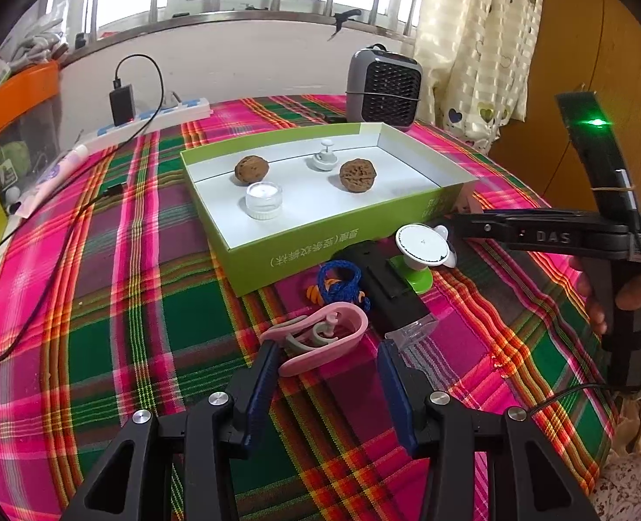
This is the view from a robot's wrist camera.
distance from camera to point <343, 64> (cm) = 58.0
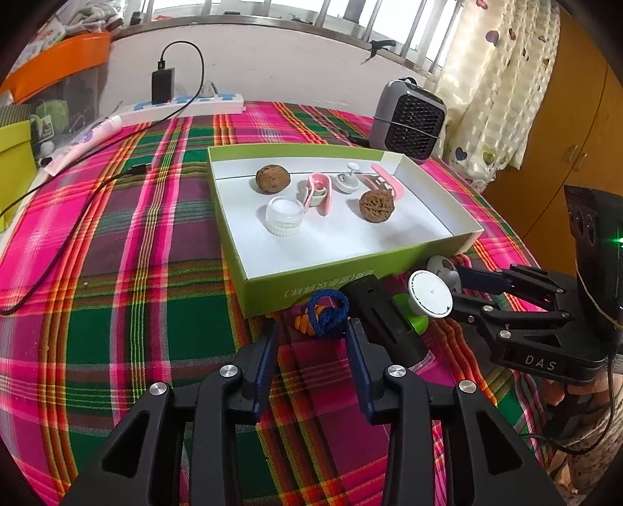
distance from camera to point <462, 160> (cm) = 65.9
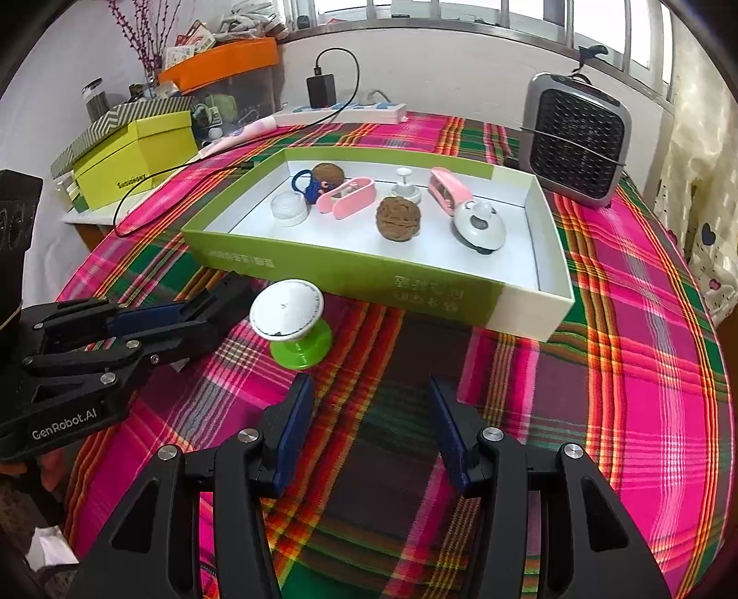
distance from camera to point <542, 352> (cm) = 13.1
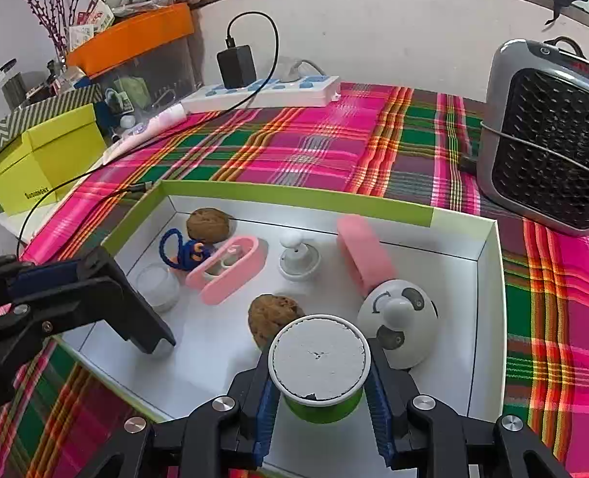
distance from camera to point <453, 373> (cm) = 11.8
